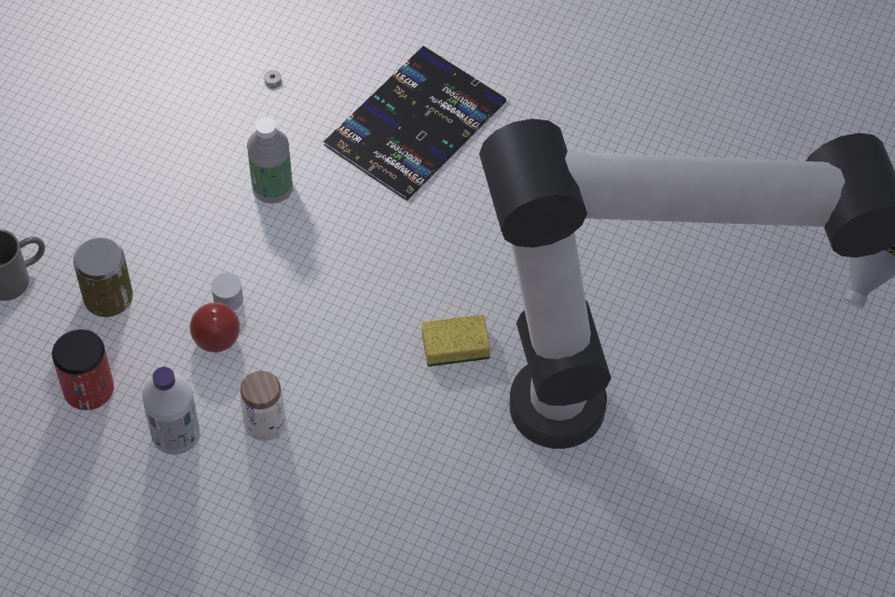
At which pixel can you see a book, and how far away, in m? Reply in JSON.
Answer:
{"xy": [415, 122], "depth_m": 3.236}

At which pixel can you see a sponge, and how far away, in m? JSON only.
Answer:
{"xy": [456, 340], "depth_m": 2.998}

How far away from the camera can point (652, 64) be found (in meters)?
3.315

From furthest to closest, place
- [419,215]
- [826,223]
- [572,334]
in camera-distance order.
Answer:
[419,215]
[572,334]
[826,223]

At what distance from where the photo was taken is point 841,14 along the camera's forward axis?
3374 mm

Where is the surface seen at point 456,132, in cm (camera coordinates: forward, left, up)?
(322.6, -1.4, 25.9)

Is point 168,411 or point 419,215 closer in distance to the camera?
point 168,411

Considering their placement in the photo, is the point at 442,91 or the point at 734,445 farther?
the point at 442,91

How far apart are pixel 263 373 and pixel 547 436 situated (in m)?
0.411

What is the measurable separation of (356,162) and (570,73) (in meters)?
0.386

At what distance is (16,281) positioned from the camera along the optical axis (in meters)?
3.038

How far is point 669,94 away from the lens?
3.283 meters

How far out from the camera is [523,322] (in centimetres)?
283.6

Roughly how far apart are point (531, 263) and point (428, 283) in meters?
0.536

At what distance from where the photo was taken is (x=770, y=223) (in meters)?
2.530

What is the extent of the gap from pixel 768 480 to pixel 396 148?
2.569 ft

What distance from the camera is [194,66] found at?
330.6 centimetres

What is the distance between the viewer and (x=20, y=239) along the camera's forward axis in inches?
123.02

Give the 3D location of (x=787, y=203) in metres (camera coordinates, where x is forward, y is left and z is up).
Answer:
(2.506, -0.414, 0.115)
